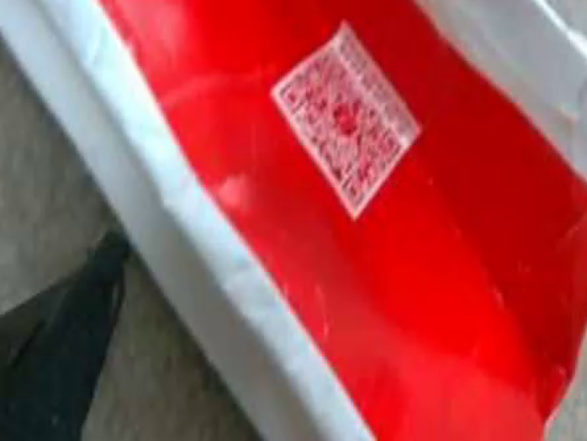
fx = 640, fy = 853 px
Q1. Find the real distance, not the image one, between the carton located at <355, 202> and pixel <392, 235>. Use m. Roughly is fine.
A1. 0.01 m.

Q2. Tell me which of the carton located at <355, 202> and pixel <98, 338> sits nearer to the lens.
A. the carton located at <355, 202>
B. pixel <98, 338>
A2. B.

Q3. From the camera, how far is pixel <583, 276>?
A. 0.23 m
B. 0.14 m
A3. B.

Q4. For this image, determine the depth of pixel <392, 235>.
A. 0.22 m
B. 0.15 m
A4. B.

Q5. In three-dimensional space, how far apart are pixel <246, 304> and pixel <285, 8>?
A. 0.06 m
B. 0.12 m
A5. A.

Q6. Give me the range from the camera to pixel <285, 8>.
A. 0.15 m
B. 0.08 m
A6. A.

